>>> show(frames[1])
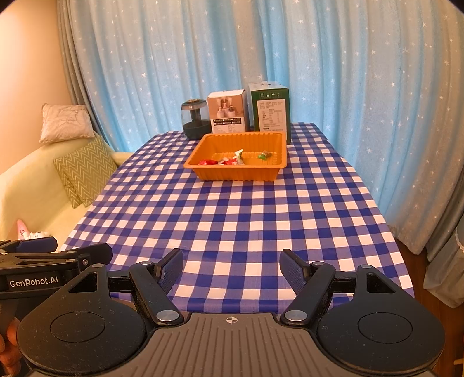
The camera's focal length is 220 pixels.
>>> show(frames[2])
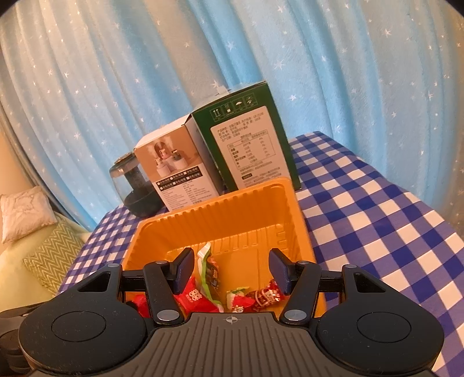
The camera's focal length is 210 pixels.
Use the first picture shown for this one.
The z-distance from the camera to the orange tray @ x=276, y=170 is 54.6 centimetres.
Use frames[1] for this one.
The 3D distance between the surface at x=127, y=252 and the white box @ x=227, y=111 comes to 60.4 centimetres.
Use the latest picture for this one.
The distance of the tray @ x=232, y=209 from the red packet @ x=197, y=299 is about 14.5 centimetres.
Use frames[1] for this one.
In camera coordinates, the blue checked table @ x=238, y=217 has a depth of 47.9 centimetres.
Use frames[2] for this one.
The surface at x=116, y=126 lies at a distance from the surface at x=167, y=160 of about 48.7 centimetres.
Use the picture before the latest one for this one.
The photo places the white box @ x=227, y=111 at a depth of 79.2 centimetres.
